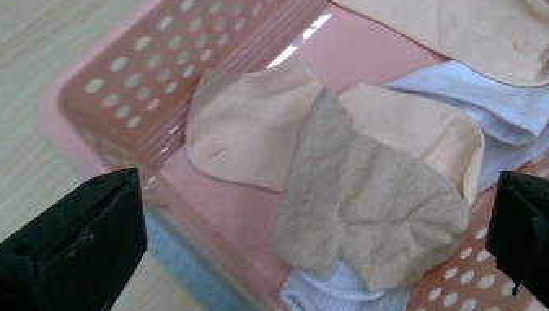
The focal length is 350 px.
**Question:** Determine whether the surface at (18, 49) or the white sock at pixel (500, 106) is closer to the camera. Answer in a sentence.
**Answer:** Of the surface at (18, 49) and the white sock at pixel (500, 106), the camera is closer to the white sock at pixel (500, 106).

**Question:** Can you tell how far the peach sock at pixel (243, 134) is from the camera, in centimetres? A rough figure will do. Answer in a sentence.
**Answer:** Measured from the camera, the peach sock at pixel (243, 134) is 23 cm away.

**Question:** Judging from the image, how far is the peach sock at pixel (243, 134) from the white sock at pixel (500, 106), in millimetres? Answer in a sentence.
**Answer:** The real-world distance between the peach sock at pixel (243, 134) and the white sock at pixel (500, 106) is approximately 156 mm.

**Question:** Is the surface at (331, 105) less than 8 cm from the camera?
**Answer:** No.

